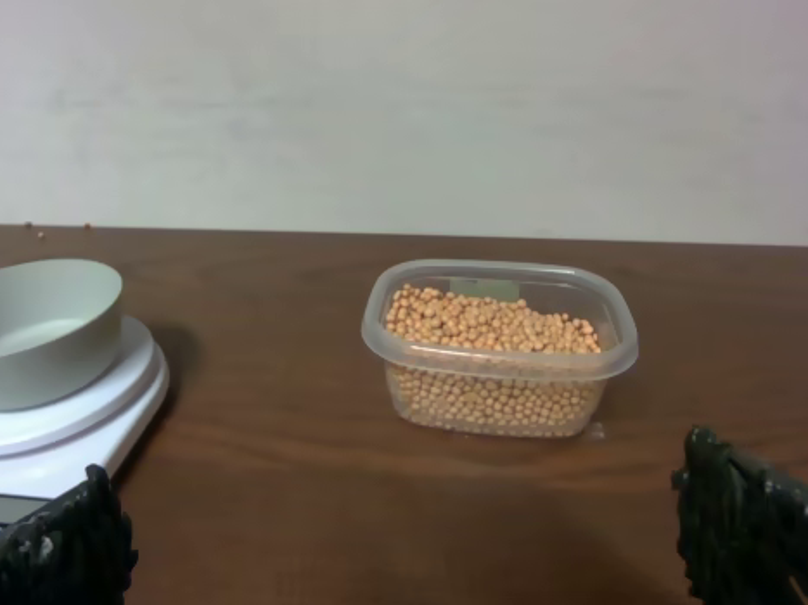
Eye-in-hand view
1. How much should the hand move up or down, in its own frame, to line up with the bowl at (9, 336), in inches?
You'd move 4.1in down.
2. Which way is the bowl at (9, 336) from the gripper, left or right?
From what I can see, left.
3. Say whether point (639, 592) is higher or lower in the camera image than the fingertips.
Point (639, 592) is lower in the camera image.
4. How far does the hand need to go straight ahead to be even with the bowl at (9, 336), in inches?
Still 10.4in.
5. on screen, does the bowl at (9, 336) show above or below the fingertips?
The bowl at (9, 336) appears above the fingertips in the frame.
